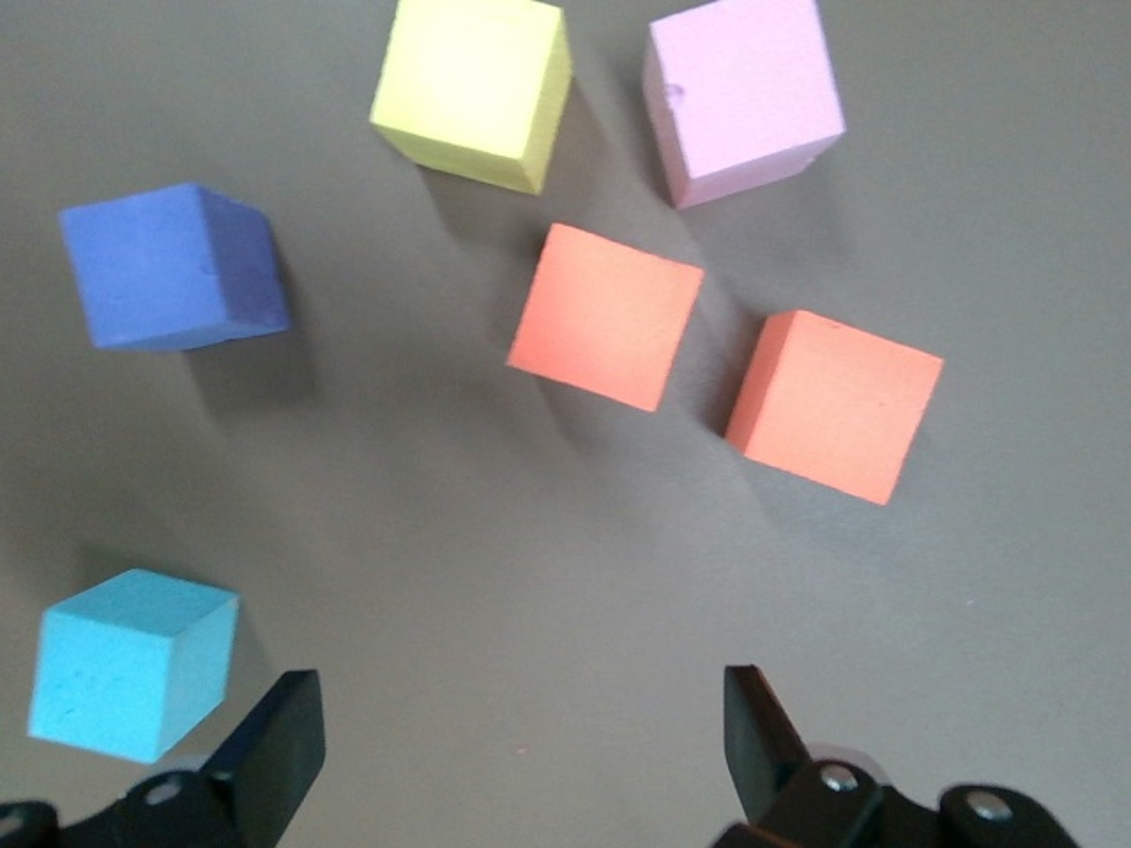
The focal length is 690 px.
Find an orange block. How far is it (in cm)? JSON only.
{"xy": [834, 396], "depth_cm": 26.9}
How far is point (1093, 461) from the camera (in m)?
0.318
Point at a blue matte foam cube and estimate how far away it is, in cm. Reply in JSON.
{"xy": [135, 652], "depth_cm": 29.7}
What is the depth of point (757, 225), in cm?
31.9
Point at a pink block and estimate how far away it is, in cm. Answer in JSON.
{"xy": [739, 87], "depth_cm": 25.6}
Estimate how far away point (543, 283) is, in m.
0.271
